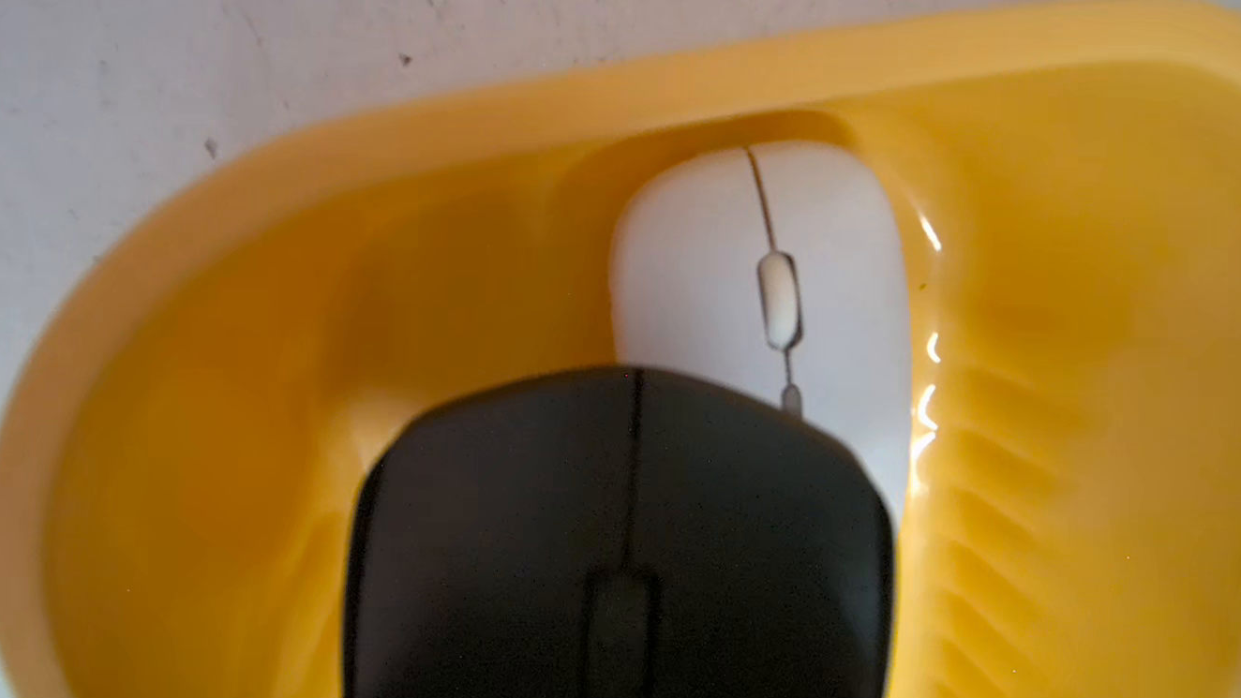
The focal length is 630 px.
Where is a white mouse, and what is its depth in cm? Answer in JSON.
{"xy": [757, 252], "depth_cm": 10.8}
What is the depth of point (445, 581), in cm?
6.3
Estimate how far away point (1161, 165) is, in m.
0.085
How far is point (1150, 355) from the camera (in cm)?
10.5
